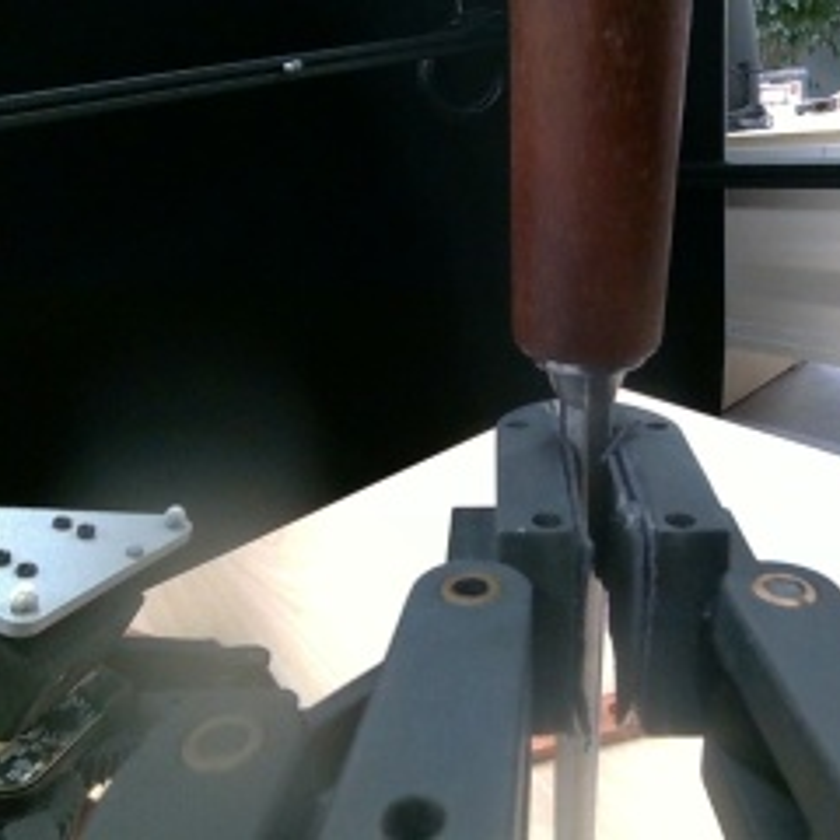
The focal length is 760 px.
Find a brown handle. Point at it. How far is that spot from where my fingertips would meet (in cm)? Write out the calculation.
Where the fingertips would meet: pixel (572, 477), depth ≈ 11.2 cm
Brown handle: pixel (600, 50), depth ≈ 7.7 cm
Forward = object depth - fingertip depth = 7.7 - 11.2 = -3.5 cm
Right of the fingertips ≈ 0.0 cm
Down from the fingertips ≈ -4.6 cm
Distance = √(forward² + right² + down²) = √((-3.5)² + 0.0² + (-4.6)²) = 5.8 cm
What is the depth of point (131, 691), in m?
0.23
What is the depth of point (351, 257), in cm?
144.4
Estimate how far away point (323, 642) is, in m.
0.46
